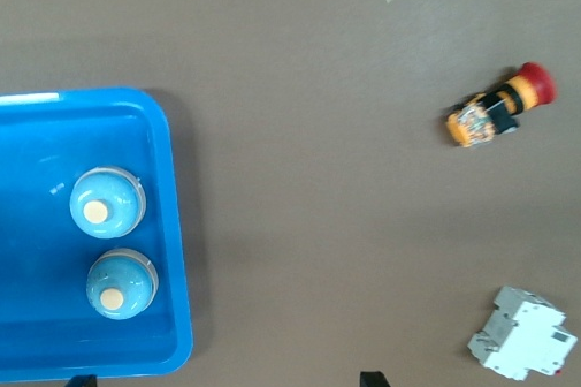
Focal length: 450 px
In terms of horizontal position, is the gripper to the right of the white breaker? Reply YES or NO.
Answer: NO
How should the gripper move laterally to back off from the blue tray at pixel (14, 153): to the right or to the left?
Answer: right
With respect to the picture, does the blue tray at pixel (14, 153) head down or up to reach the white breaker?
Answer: down
